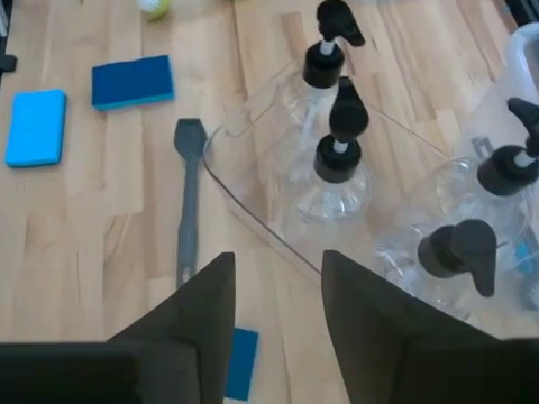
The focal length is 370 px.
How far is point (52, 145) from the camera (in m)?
0.44
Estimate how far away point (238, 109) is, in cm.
46.9
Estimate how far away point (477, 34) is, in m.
0.50
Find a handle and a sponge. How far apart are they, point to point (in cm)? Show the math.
Handle: at (188, 236), depth ≈ 40.8 cm
Sponge: at (130, 83), depth ≈ 47.5 cm
Difference across the image ≈ 21.2 cm
Depth difference = 47.5 - 40.8 = 6.7 cm
Total distance = sqrt(difference across the image^2 + depth difference^2) = sqrt(21.2^2 + 6.7^2) = 22.2 cm
